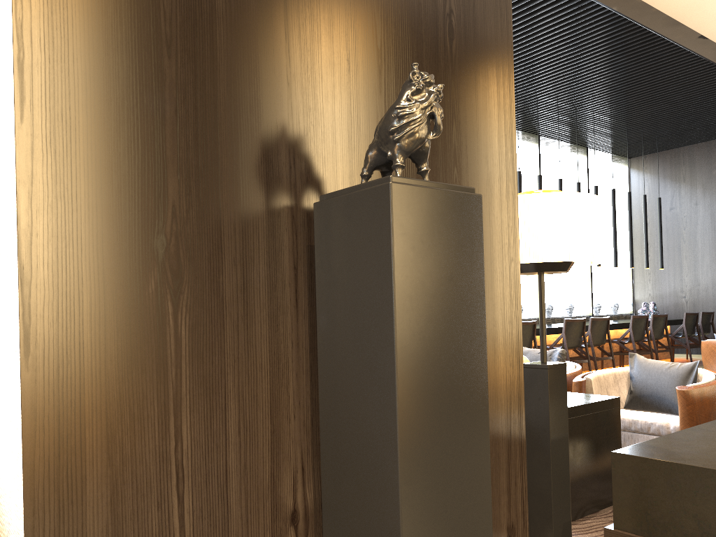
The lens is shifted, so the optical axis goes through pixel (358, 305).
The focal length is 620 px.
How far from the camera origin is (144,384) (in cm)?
109

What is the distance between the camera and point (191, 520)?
3.71 feet

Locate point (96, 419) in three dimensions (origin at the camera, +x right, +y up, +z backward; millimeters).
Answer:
(-438, -191, -1035)

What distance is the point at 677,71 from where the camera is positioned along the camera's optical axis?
7.96 m

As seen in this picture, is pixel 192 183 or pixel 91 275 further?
pixel 192 183

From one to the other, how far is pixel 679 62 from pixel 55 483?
864 centimetres

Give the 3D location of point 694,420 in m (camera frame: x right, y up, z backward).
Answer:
(1.69, -0.58, -3.11)

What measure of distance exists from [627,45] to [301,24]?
23.0ft

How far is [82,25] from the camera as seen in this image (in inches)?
40.9

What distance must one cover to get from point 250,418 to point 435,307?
0.42 meters

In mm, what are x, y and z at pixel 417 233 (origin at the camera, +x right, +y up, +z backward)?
(105, 127, -1102)

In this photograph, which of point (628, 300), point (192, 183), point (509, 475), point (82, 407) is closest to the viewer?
point (82, 407)

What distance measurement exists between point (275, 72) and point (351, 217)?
14.5 inches

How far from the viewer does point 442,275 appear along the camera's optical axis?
114 centimetres

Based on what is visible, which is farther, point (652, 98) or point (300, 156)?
point (652, 98)

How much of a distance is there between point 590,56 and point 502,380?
6912mm

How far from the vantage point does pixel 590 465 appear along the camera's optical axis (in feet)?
9.52

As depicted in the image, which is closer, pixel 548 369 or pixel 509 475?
pixel 509 475

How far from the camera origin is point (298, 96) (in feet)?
4.27

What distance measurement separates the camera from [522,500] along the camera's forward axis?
5.66 feet

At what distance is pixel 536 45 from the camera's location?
7081 mm

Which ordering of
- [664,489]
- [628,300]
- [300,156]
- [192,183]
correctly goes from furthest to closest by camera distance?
[628,300], [664,489], [300,156], [192,183]

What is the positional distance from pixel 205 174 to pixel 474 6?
3.12 feet
